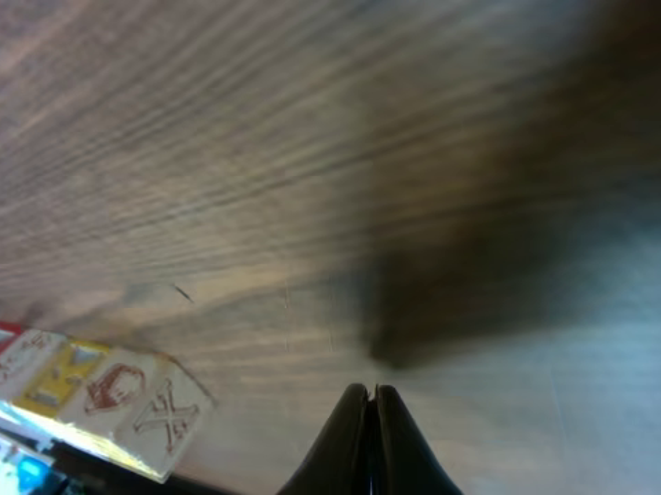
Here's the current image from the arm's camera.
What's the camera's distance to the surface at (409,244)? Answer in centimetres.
6.8 cm.
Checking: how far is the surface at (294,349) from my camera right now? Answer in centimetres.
Maybe 11.2 cm.
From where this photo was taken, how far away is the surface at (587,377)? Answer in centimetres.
It's about 7.3 cm away.
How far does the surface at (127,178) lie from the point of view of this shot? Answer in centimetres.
It's 8.8 cm away.
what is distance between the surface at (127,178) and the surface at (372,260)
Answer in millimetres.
Just about 49 mm.
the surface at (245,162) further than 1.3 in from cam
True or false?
true
